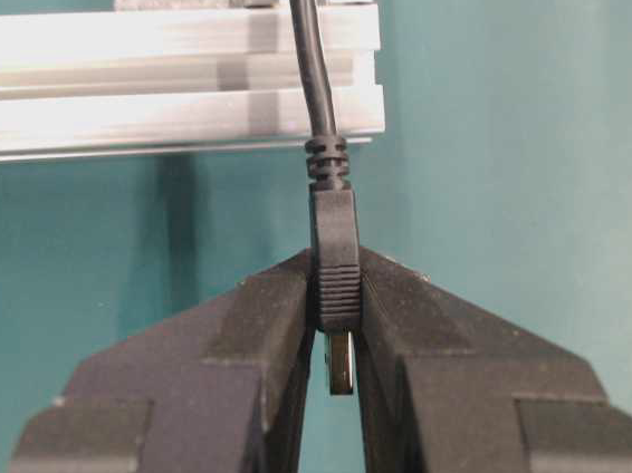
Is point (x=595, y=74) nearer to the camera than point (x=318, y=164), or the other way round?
point (x=318, y=164)
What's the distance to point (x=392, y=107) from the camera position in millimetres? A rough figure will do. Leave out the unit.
191
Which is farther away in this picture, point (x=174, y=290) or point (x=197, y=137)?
point (x=174, y=290)
